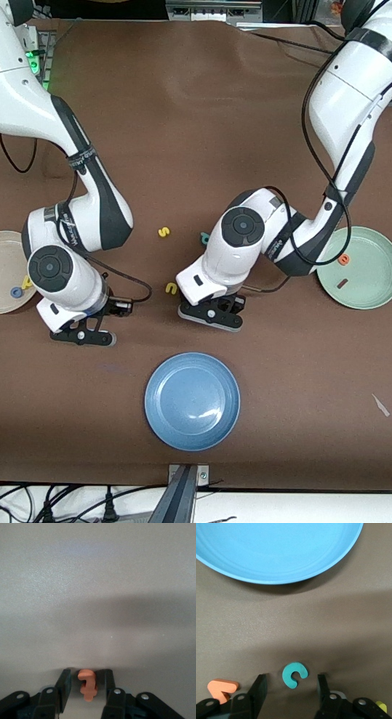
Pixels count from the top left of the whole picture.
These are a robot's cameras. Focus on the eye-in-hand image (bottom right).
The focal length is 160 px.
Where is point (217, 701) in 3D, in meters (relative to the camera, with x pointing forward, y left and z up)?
(0.111, 0.053, -0.056)

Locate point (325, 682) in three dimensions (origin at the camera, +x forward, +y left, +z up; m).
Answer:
(0.138, -0.028, -0.055)

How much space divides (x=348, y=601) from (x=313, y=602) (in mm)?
40

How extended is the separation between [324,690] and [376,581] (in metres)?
0.135

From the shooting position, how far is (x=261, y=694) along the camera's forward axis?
0.143 metres

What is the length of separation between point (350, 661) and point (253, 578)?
5.07 inches

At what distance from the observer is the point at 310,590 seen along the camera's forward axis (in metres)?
0.171

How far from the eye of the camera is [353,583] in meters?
0.176

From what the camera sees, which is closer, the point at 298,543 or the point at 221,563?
the point at 221,563

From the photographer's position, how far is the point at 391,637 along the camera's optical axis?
6.76 inches

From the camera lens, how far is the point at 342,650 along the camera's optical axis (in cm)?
16.6

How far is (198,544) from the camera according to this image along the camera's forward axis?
153mm

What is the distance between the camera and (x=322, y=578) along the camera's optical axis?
17.4cm

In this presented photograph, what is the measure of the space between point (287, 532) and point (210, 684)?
0.172 m

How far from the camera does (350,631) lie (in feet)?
0.556

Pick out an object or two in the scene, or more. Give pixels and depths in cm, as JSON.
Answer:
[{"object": "orange angular letter", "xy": [222, 689], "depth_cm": 14.8}, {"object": "blue plate", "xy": [267, 552], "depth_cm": 16.9}]
